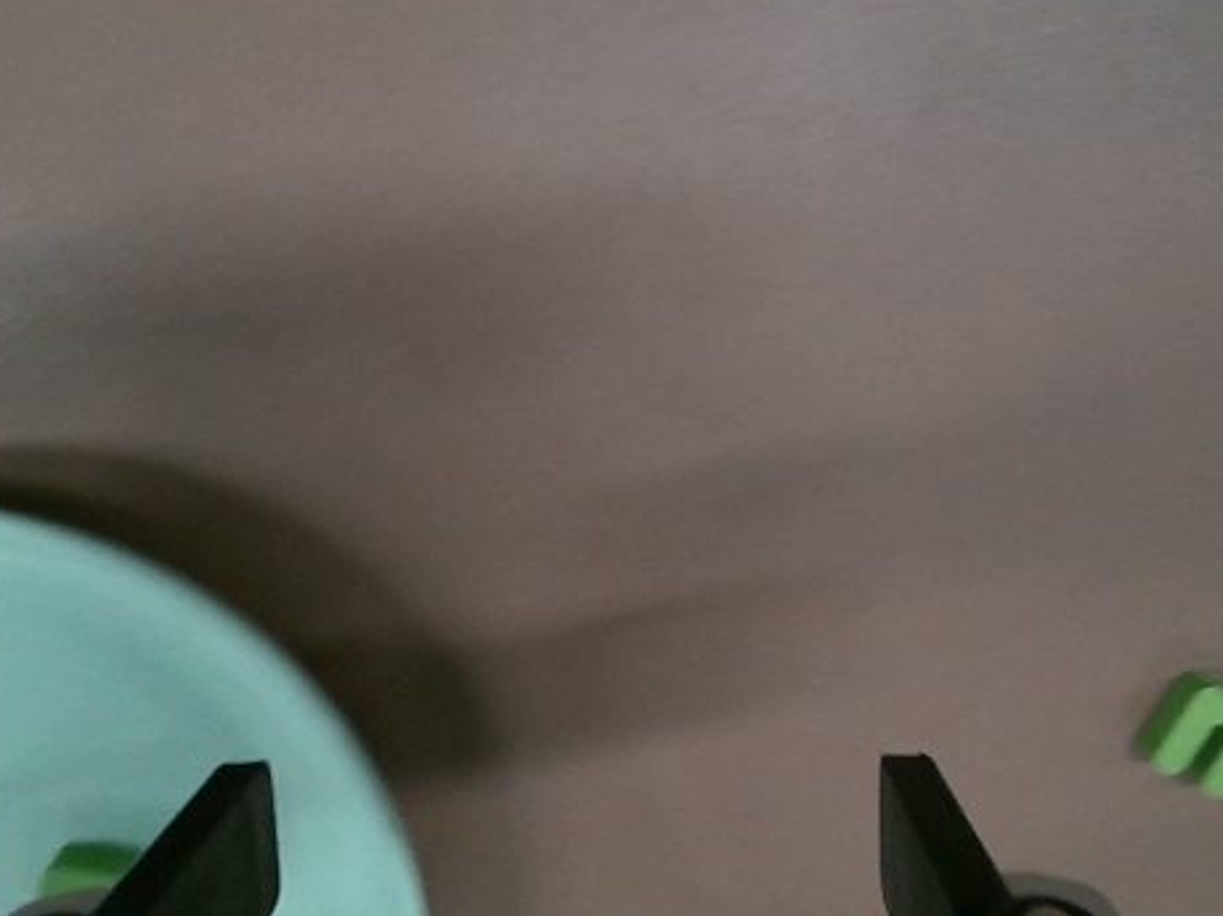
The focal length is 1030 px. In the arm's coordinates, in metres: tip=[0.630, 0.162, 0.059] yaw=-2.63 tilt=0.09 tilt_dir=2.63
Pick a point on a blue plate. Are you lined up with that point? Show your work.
Blue plate: pixel (33, 688)
Going straight down, the gripper lands at: (581, 613)
Offset right in the image ≈ -0.115 m
Offset up in the image ≈ -0.009 m
Image right, in the arm's axes = (cos(yaw), sin(yaw)) = (cos(-2.63), sin(-2.63)) = (-0.872, -0.490)
Image up, in the arm's axes = (-sin(yaw), cos(yaw)) = (0.490, -0.872)
Move = offset right · image right + offset up · image up = -0.115 · (-0.872, -0.490) + (-0.009) · (0.490, -0.872) = (0.096, 0.064) m
New position = tip + move = (0.630, 0.162) + (0.096, 0.064) = (0.726, 0.226) m
Distance to move = √(0.096² + 0.064²) = 0.115 m
Lined up (within 0.02 m)? 0.115 ≥ 0.02, so no
